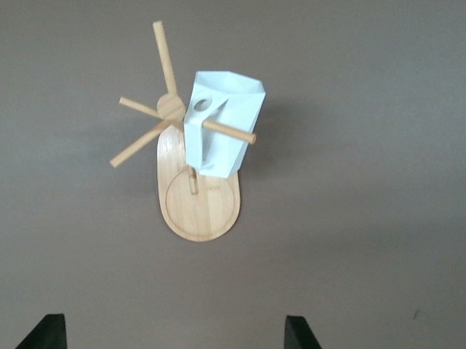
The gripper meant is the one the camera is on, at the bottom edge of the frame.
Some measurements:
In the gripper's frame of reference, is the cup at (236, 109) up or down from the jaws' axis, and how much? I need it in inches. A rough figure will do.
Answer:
up: 5 in
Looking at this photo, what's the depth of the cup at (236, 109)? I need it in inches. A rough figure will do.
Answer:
15 in
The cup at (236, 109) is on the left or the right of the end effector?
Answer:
right
